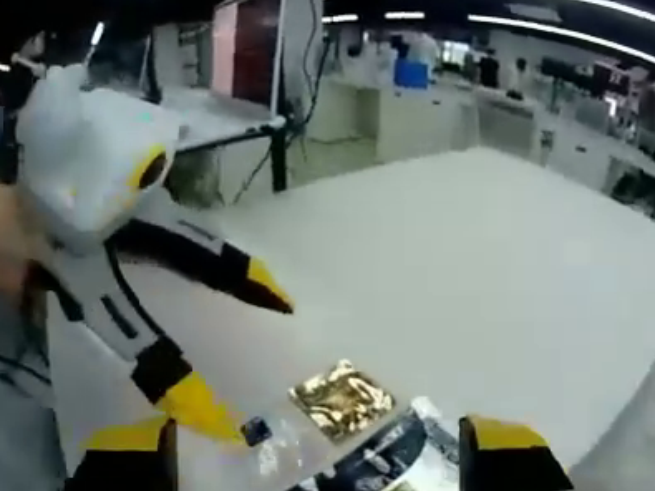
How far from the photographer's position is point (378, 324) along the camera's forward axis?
0.342 metres

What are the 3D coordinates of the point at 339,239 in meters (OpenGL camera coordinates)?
(0.016, 0.008, -0.488)

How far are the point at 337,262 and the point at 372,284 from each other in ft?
0.197

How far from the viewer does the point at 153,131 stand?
0.141m

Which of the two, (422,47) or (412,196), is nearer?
(412,196)

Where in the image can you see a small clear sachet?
[267, 440]

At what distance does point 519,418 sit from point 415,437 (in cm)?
9.7

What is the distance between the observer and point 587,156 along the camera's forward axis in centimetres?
168.9

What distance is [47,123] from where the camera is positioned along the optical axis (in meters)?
0.109

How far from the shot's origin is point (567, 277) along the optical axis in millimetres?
415

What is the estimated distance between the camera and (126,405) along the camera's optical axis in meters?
0.240

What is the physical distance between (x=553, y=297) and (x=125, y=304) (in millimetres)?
448

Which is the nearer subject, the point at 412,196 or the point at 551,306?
the point at 551,306

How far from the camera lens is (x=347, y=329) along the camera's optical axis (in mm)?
336

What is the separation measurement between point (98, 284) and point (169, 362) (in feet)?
0.179

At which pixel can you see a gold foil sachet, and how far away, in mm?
(345, 395), 266 mm

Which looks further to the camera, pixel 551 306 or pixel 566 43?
pixel 566 43

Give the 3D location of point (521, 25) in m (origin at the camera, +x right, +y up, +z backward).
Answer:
(2.503, 2.881, -3.377)

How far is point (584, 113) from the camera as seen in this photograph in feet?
10.102
